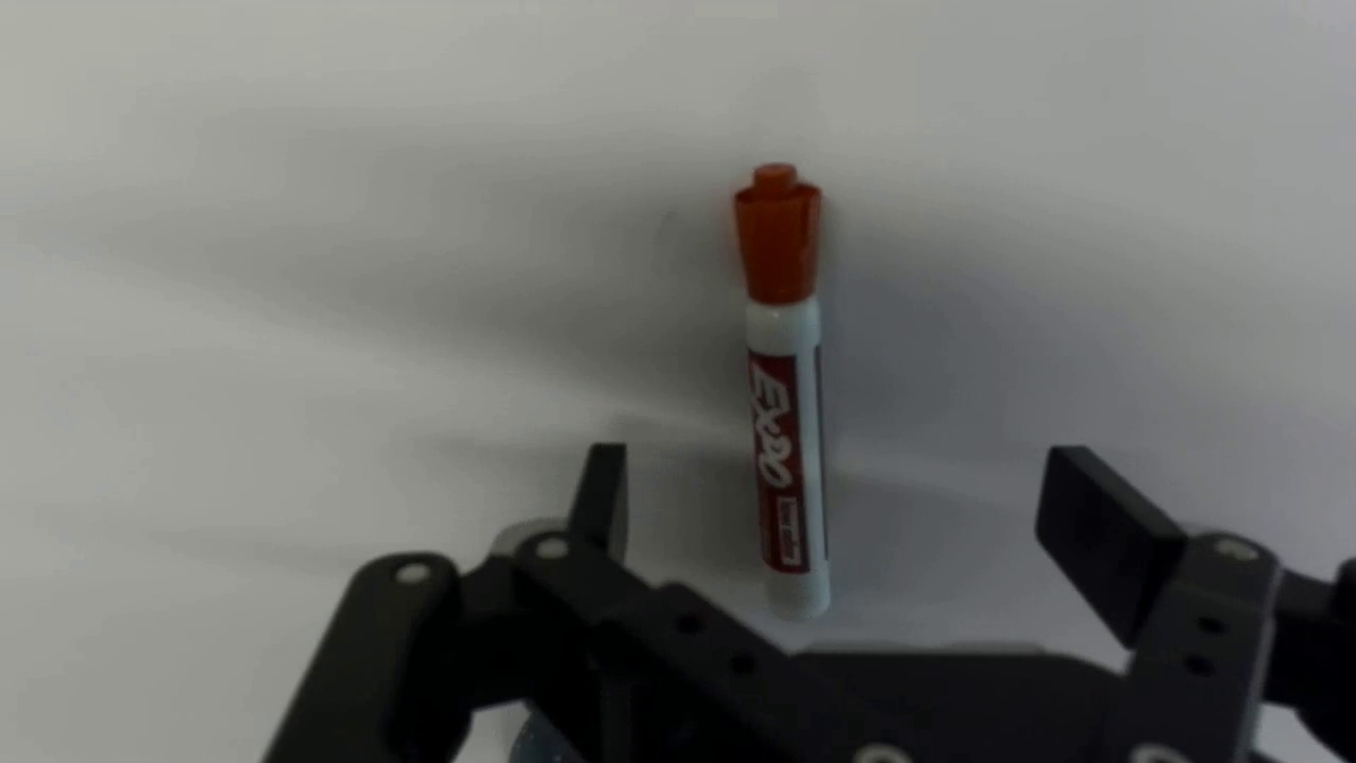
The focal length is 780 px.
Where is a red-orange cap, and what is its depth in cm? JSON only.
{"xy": [779, 202], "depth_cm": 16.2}
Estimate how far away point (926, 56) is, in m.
0.165
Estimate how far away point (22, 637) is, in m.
0.195
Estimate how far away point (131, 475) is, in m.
0.180
